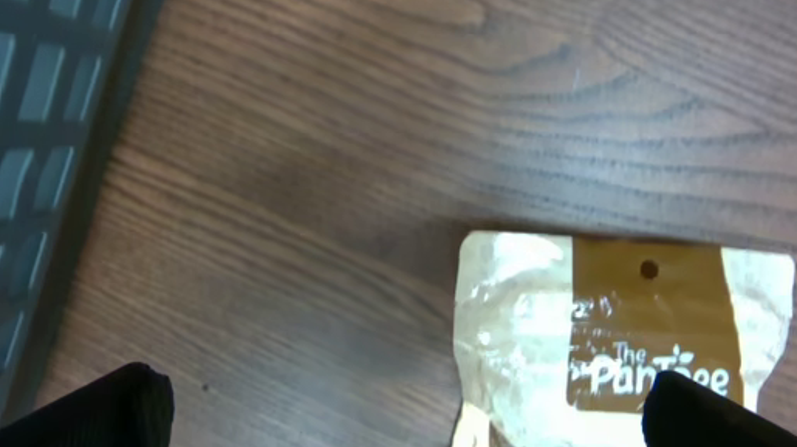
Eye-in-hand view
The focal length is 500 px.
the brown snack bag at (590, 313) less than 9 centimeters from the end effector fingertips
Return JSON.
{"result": false}
